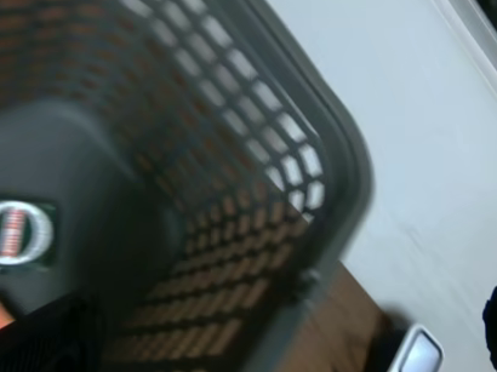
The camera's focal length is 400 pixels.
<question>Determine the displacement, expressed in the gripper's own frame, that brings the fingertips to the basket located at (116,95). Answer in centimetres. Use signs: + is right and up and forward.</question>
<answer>[-18.4, -4.0, 33.5]</answer>
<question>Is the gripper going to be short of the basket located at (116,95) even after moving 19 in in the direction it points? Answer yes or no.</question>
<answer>No</answer>
